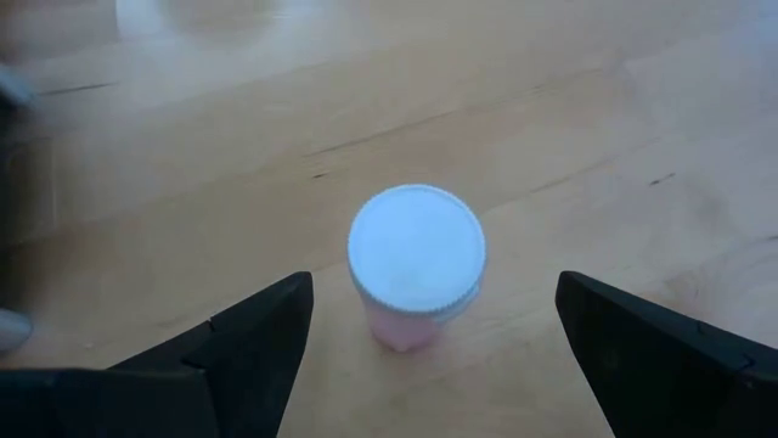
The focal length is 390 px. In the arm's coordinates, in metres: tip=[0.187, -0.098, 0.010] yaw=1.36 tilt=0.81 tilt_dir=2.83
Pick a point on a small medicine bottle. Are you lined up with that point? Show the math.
Small medicine bottle: at (415, 263)
Spot straight below the gripper: (428, 291)
Gap right in the image: about -0.010 m
Gap up in the image: about -0.005 m (measured parallel to the ground, though from here the point appears above the landing spot)
Image right, in the arm's axes = (cos(yaw), sin(yaw)) = (cos(1.36), sin(1.36)) = (0.209, 0.978)
Image up, in the arm's axes = (-sin(yaw), cos(yaw)) = (-0.978, 0.209)
Move = gap right * image right + gap up * image up = -0.010 * (0.209, 0.978) + (-0.005) * (-0.978, 0.209) = (0.003, -0.011) m
Target = tip + move = (0.187, -0.098) + (0.003, -0.011) = (0.190, -0.109) m
Distance to move = sqrt(0.003^2 + (-0.011)^2) = 0.011 m
Lined up (within 0.02 m)? 0.011 < 0.02, so yes
